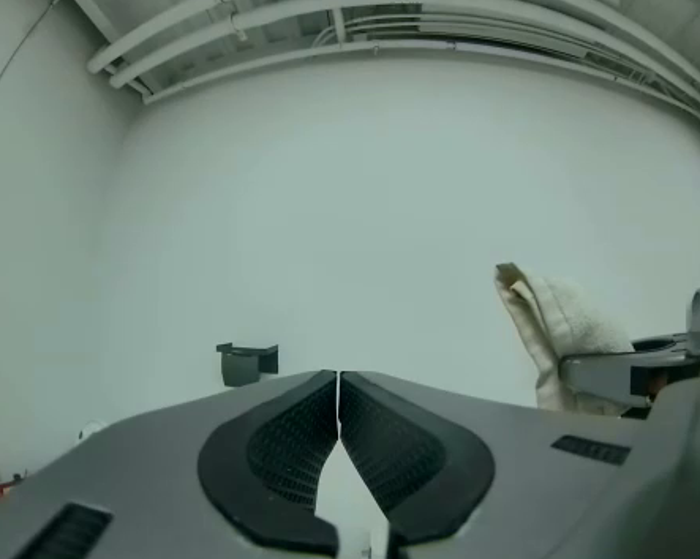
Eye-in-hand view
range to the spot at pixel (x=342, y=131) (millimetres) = 941
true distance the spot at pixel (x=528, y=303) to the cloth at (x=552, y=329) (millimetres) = 28
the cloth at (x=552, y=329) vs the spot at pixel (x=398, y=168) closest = cloth at (x=552, y=329)
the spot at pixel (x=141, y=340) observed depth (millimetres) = 855
